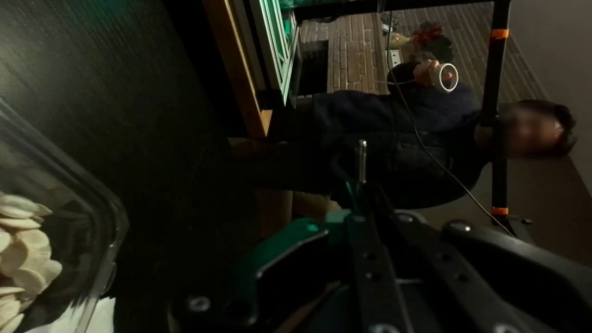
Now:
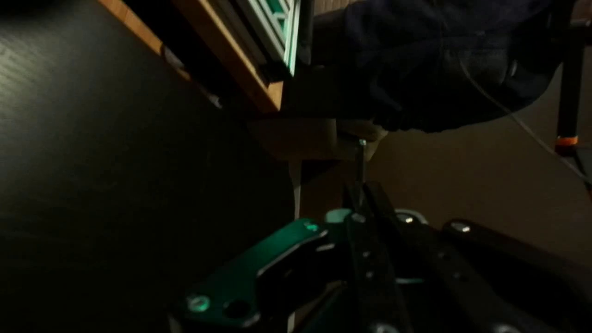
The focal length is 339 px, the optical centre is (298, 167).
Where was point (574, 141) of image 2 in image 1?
[506, 212]
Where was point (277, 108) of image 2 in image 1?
[265, 133]
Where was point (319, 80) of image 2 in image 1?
[285, 155]
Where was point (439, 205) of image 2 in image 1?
hidden
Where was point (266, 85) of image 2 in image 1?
[260, 109]
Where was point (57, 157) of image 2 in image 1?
[99, 76]
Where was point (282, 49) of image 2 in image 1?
[280, 81]
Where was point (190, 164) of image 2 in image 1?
[187, 149]
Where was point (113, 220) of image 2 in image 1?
[122, 155]
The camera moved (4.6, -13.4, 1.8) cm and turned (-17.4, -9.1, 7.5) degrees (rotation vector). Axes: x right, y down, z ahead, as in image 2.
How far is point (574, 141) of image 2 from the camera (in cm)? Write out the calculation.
Match in image 1: (506, 212)
Lens distortion: small
With the camera's turn undone = (506, 212) rotated by (17.4, 9.1, -7.5) degrees = (592, 72)
Shift in y = 72 - 141 = -69 px
Pixels from centre = 72 - 167 = -95 px
Depth = (focal length * move down - pixels from centre * move ahead) / shift = (339 * (-13.4) - (-95) * 1.8) / (-69) = (-4542.6 - (-171)) / (-69) = -4371.6 / (-69) = 63.4 cm
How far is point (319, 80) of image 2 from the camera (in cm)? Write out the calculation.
Match in image 1: (285, 155)
Lens distortion: small
With the camera's turn undone = (285, 155) rotated by (17.4, 9.1, -7.5) degrees = (331, 45)
Shift in y = 45 - 80 = -35 px
Pixels from centre = 45 - 167 = -122 px
Depth = (focal length * move down - pixels from centre * move ahead) / shift = (339 * (-13.4) - (-122) * 1.8) / (-35) = (-4542.6 - (-219.6)) / (-35) = -4323 / (-35) = 123.5 cm
